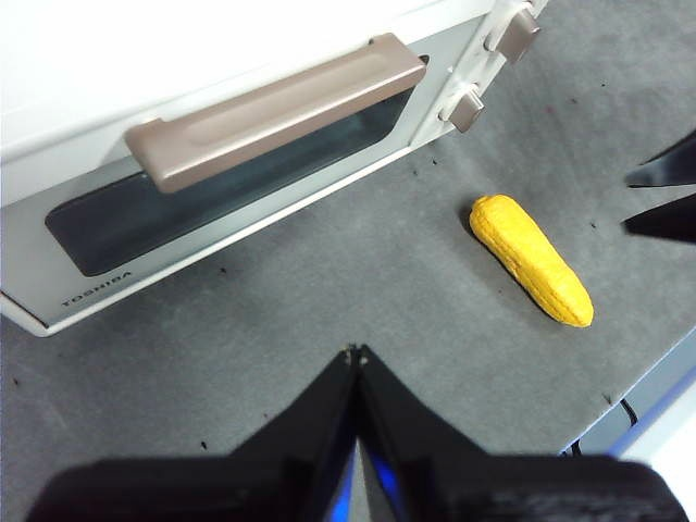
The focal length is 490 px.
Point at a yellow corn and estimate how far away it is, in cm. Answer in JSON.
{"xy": [501, 223], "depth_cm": 41.3}
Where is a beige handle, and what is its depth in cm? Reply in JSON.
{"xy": [182, 151], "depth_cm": 18.7}
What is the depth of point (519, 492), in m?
0.05
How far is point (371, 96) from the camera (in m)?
0.22
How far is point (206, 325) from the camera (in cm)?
35.3
